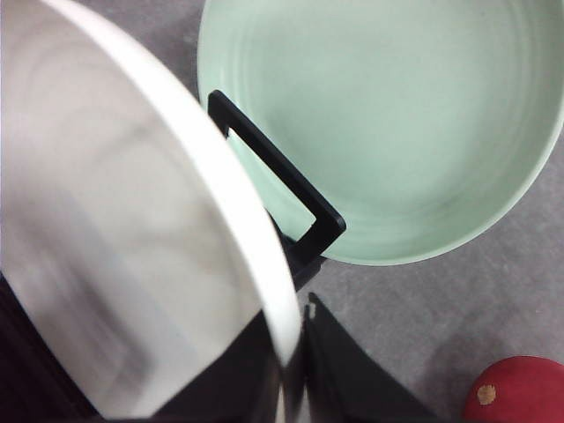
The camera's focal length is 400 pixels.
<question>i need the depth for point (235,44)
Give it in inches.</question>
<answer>10.1in</answer>
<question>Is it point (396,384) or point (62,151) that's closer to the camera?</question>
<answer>point (396,384)</answer>
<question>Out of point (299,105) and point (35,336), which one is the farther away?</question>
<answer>point (299,105)</answer>
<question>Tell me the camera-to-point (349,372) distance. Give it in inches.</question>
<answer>3.2in</answer>
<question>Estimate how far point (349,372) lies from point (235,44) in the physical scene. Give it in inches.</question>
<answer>9.0in</answer>
